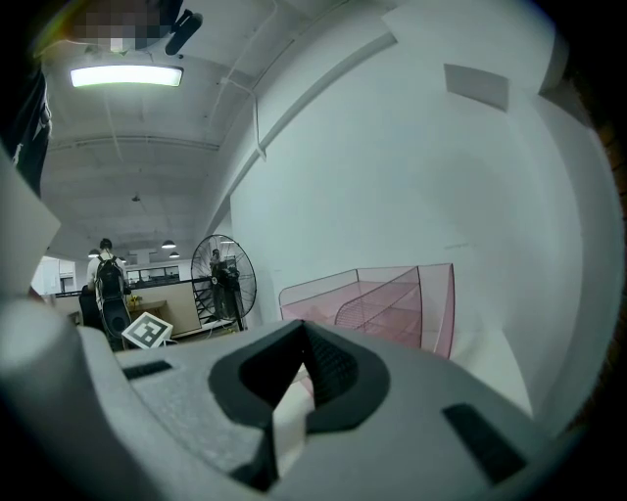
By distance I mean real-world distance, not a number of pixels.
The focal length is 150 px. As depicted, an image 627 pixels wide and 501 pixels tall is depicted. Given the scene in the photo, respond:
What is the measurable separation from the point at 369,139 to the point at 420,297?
631 mm

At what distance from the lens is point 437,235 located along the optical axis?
39.9cm

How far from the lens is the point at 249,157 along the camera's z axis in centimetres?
119.5

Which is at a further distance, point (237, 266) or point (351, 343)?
point (237, 266)

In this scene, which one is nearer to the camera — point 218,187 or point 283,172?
point 283,172

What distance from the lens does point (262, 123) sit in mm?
1037

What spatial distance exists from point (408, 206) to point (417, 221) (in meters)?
0.063

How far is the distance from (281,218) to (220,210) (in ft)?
6.188

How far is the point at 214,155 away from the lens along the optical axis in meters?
2.288

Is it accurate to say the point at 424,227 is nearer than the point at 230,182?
Yes

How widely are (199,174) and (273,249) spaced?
3311mm

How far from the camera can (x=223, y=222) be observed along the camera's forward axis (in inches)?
118.75

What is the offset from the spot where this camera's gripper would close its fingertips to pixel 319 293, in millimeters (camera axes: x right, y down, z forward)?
(39, 78, 325)

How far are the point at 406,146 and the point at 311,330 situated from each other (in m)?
0.660

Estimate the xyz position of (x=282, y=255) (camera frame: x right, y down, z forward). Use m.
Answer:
(-0.185, 0.045, 1.022)

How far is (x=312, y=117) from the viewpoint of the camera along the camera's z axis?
0.726 meters

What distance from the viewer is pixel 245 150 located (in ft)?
4.316

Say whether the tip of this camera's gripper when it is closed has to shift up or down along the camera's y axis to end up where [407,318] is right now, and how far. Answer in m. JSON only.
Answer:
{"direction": "down", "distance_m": 0.104}

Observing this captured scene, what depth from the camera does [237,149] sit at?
1.479 meters

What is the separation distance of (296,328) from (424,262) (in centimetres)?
53.2

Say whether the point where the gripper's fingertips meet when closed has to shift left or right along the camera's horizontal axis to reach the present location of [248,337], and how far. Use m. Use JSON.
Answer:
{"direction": "left", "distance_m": 0.028}

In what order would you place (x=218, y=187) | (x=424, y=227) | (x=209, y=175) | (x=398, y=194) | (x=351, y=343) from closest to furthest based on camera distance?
(x=351, y=343) → (x=424, y=227) → (x=398, y=194) → (x=218, y=187) → (x=209, y=175)

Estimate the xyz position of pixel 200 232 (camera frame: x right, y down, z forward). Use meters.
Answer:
(-3.237, -0.509, 3.819)

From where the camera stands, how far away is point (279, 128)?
93.6cm

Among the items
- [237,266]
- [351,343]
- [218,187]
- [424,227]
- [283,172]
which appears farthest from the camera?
[218,187]

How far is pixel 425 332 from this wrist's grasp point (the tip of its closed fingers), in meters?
0.433

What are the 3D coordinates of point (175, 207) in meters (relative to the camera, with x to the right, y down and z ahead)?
(-4.188, -1.309, 3.629)
